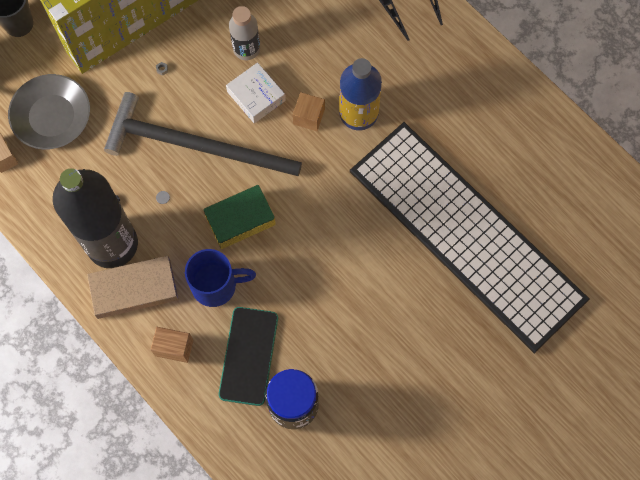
(1) Kindly provide the distance between the spot at pixel (62, 108) and the hammer at (188, 140). In metres, please.
Solution: About 0.24 meters.
(2) camera to the box at (132, 287) distance pls
In metres, please.
Solution: About 1.80 meters.
(3) Report the point-to-point distance between the spot at pixel (247, 390) and the jar at (292, 399). In metres, please.
Solution: About 0.13 meters.
